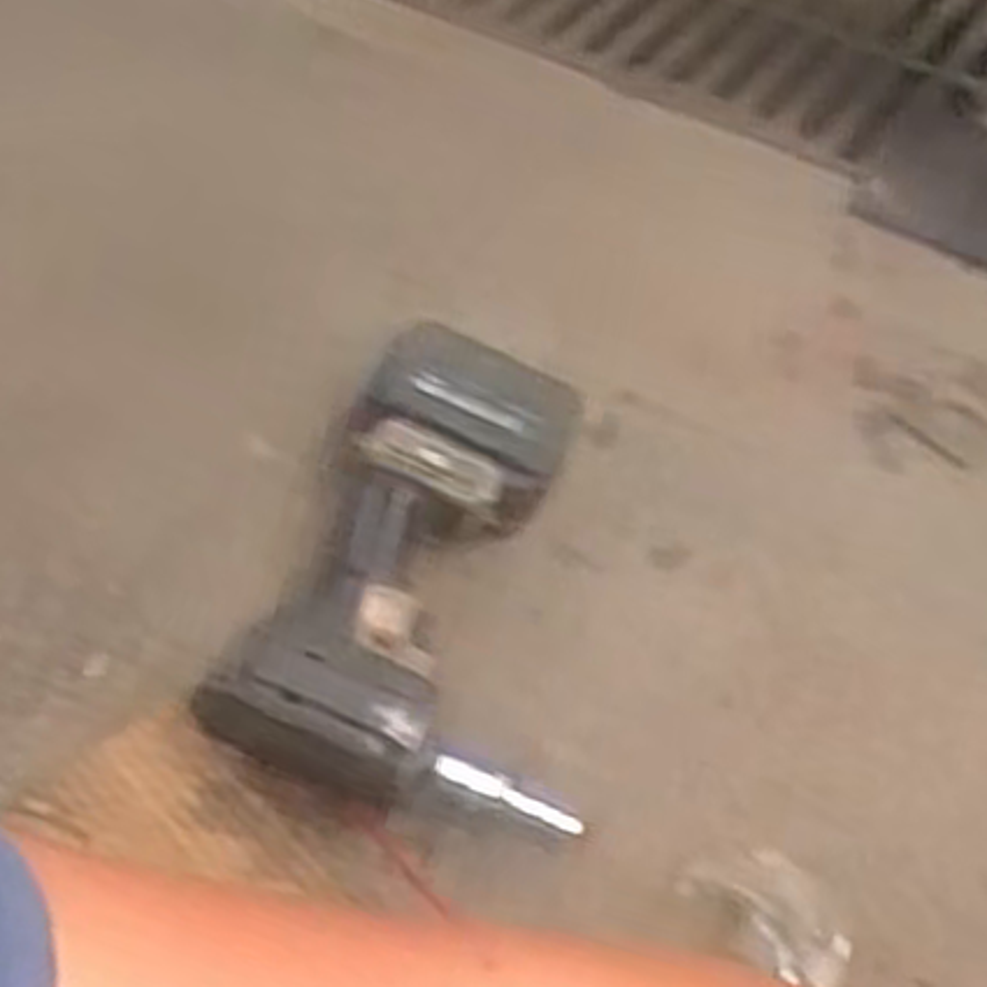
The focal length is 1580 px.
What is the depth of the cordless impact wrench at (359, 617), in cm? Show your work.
Edges: (429, 321), (429, 815)
Actual span across the line of sight ≈ 27.8 cm
Span in the image = 815 - 321 = 494 px
Distance = focal length × actual span / span in the image = 1580 × 27.8 / 494 = 88.9 cm
